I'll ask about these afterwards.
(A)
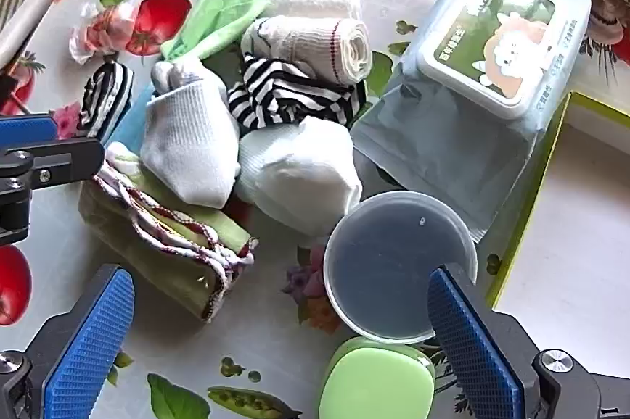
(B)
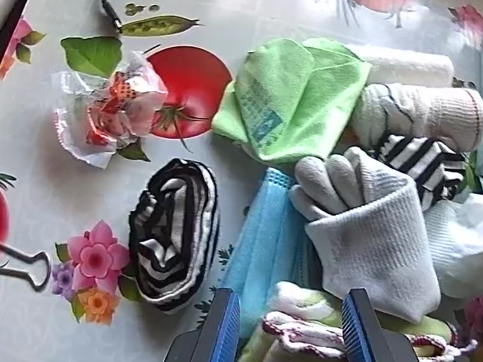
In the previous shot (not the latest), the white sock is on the left.
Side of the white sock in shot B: right.
